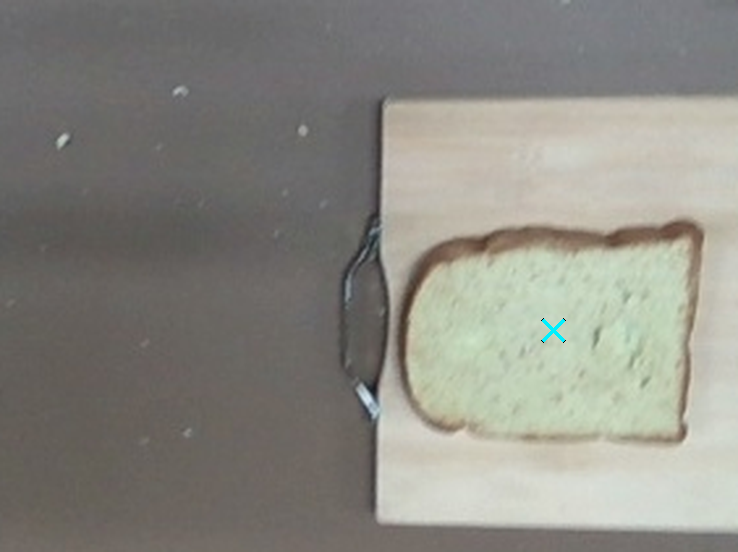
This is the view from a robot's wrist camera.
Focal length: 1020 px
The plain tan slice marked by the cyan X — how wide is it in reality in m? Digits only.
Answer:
0.141
